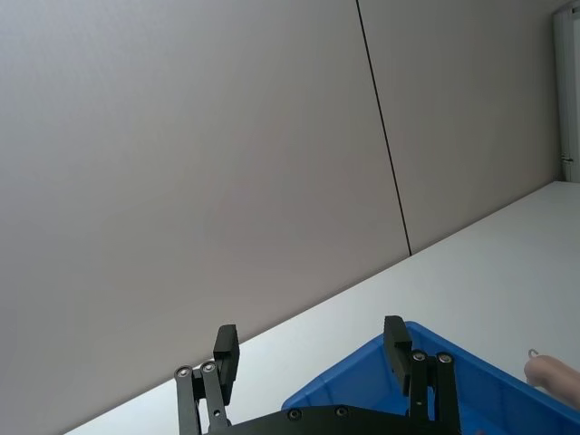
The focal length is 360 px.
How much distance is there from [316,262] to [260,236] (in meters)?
0.112

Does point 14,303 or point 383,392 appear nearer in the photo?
point 383,392

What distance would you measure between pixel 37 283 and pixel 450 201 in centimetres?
69.2

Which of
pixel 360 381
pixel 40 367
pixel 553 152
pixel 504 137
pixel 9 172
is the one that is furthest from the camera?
pixel 553 152

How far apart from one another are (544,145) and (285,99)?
1.980ft

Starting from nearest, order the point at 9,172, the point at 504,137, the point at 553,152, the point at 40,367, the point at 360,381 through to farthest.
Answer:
1. the point at 360,381
2. the point at 9,172
3. the point at 40,367
4. the point at 504,137
5. the point at 553,152

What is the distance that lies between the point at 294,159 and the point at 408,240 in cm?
28.1

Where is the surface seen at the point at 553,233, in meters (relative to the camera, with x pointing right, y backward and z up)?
(0.448, -0.606, -0.036)

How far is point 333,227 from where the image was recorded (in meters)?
0.608

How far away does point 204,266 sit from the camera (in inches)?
20.90

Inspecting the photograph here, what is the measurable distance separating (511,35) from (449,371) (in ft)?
2.496

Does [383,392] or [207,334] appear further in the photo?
[207,334]

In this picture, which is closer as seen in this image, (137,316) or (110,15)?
(110,15)

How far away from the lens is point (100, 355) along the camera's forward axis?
492 mm

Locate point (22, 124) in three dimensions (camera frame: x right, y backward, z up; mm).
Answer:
(-321, -421, 104)

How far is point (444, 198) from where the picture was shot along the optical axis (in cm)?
69.1

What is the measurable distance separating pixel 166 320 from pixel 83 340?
108 millimetres

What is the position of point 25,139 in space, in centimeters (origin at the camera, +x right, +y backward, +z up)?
(-31.9, -42.5, 8.8)

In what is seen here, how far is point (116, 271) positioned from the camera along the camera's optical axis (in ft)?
1.590

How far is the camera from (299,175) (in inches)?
22.41

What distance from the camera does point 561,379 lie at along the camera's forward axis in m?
0.317

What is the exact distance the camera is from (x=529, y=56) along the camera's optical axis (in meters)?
0.712

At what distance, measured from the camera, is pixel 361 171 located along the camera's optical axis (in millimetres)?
611
